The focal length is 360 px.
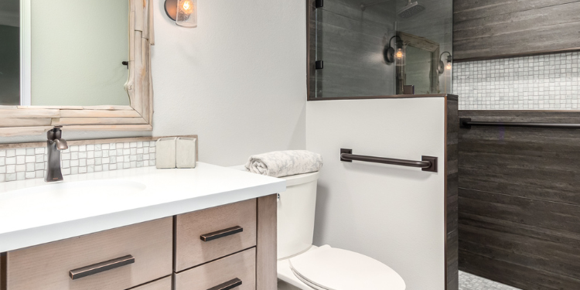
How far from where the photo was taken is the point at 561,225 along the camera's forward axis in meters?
2.24

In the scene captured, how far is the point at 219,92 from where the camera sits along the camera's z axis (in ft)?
5.72

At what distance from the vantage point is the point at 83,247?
0.80 m

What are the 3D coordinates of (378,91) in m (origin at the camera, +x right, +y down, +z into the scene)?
(0.46, -0.28, 1.91)

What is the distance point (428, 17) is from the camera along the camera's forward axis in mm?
1819

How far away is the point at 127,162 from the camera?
1.40 metres

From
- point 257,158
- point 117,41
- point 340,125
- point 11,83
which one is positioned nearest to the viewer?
point 11,83

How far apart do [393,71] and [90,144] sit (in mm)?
1440

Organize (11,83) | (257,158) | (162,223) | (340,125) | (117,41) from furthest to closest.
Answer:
(340,125) → (257,158) → (117,41) → (11,83) → (162,223)

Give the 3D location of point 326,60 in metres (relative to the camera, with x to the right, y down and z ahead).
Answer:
(0.22, -0.51, 2.19)

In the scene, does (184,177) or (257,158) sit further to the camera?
(257,158)

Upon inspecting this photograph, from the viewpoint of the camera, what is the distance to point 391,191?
1.85 meters

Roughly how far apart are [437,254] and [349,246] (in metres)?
0.48

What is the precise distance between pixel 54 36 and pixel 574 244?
284cm

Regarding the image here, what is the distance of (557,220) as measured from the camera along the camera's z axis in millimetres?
2249

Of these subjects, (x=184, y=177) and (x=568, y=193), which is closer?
(x=184, y=177)

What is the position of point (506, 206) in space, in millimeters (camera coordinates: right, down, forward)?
(1397, 399, 2425)

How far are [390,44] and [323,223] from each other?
1.06m

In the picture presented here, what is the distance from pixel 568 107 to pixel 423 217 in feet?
4.04

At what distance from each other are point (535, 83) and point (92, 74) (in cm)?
246

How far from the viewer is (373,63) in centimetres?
196

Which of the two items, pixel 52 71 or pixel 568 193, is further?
pixel 568 193

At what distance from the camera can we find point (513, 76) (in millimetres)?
2377
